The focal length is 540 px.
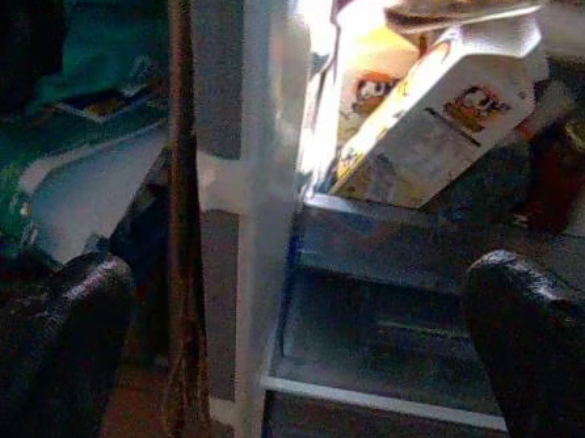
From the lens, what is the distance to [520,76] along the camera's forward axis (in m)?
0.369

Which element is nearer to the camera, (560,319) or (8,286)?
(560,319)

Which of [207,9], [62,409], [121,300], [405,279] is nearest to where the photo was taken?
[62,409]

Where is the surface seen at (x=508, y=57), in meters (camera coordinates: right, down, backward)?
(0.141, -0.106, -0.362)

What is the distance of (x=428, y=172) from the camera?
435 millimetres

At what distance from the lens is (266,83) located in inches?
10.11

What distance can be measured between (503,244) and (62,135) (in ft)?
1.356

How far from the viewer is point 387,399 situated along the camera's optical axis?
458 millimetres

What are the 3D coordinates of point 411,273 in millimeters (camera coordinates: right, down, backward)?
(112, 52, -511)

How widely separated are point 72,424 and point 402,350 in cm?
45.6

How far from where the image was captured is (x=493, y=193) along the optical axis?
0.443 metres

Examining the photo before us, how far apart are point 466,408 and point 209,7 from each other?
0.394 meters

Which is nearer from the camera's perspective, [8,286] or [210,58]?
[210,58]

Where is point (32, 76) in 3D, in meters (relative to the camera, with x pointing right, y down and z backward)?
(-0.254, -0.139, -0.519)

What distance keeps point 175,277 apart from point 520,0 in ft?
1.522

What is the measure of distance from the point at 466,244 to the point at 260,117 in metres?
0.278

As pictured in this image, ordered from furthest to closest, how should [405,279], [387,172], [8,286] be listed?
[8,286], [405,279], [387,172]

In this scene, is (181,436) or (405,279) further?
(181,436)

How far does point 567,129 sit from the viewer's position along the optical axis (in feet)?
1.373

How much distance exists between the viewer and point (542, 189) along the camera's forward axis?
0.444m

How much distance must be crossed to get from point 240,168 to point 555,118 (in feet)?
0.933

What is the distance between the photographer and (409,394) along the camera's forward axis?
46.9 centimetres

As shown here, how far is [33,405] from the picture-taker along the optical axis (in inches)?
2.39
